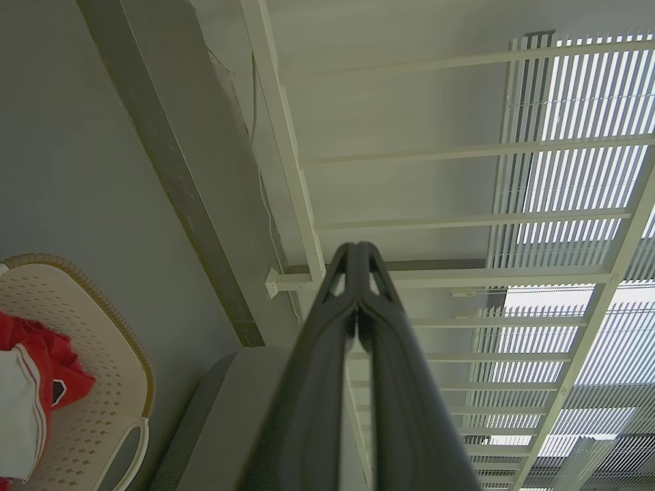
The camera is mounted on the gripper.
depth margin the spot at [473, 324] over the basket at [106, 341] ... 60 cm
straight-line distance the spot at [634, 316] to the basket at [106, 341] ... 154 cm
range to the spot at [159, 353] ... 68 cm
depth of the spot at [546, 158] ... 82 cm
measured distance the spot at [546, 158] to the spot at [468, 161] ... 21 cm
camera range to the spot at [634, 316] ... 111 cm
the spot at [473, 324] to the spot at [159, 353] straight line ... 88 cm
